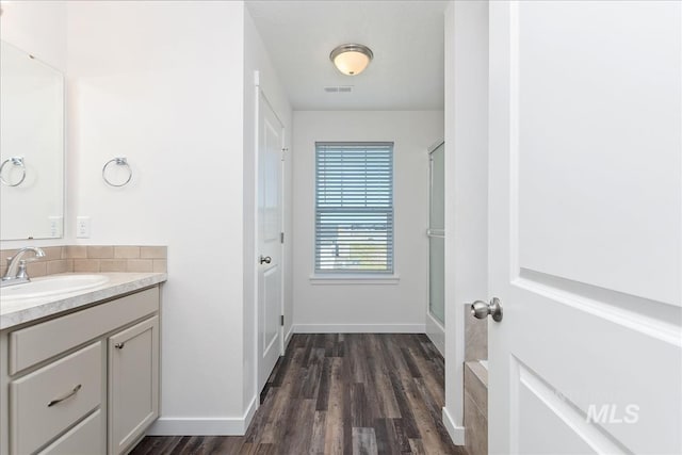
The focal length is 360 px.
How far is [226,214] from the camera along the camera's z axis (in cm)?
200

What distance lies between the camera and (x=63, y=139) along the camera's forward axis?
1.96 meters

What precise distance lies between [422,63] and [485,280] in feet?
5.95

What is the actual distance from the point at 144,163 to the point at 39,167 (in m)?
0.47

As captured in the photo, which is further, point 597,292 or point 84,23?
point 84,23

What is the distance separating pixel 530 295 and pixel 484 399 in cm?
106

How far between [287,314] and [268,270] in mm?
1033

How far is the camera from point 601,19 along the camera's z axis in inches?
22.7

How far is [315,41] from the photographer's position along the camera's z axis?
248cm

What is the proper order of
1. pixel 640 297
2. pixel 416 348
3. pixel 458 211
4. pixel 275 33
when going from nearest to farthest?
pixel 640 297, pixel 458 211, pixel 275 33, pixel 416 348

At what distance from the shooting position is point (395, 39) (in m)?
2.46

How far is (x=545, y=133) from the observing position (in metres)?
0.73

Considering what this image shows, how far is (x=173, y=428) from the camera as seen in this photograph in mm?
1971

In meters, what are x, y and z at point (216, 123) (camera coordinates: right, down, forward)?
(-0.70, -0.59, 2.00)

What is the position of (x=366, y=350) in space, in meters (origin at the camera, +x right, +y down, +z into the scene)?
(0.24, 1.16, 3.39)

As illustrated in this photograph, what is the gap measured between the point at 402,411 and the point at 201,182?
184cm

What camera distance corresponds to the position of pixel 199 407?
1.98 m

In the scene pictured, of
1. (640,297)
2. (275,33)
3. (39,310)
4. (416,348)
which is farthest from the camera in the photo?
(416,348)

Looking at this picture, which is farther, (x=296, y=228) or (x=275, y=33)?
(x=296, y=228)

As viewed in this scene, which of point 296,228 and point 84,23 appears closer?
point 84,23

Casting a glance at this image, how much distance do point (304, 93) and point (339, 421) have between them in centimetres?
281

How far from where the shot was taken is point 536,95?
0.76 metres

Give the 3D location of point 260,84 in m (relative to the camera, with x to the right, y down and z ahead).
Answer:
(-0.53, -0.95, 2.36)
